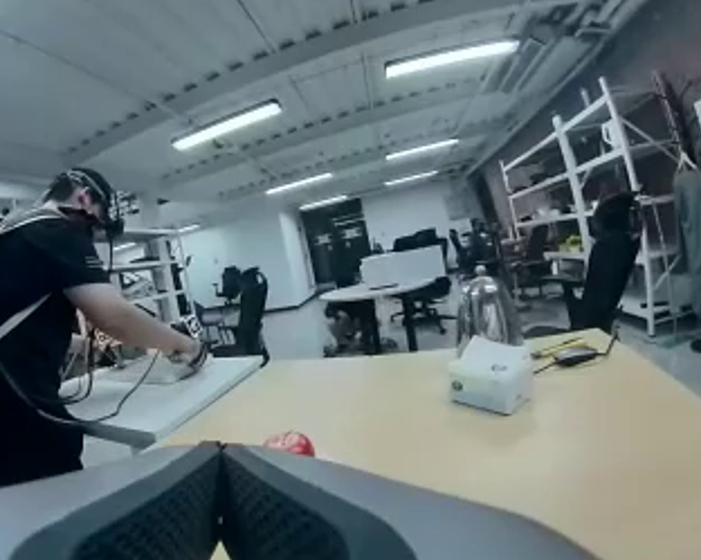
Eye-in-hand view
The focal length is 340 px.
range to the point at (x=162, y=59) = 209.5 cm
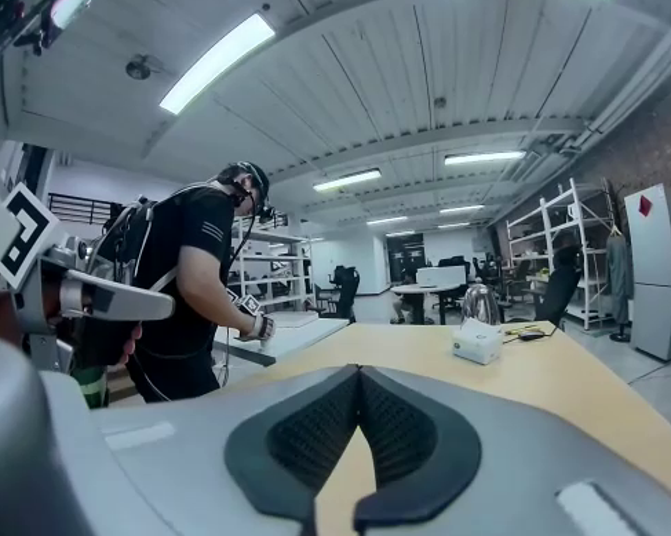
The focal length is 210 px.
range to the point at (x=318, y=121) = 225.2 cm
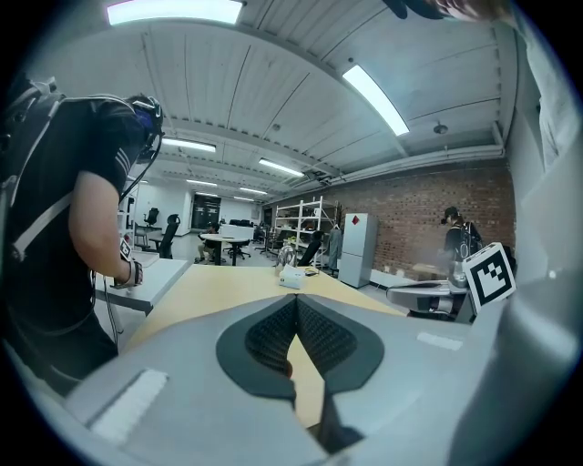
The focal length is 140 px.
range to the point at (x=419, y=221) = 204.8 cm
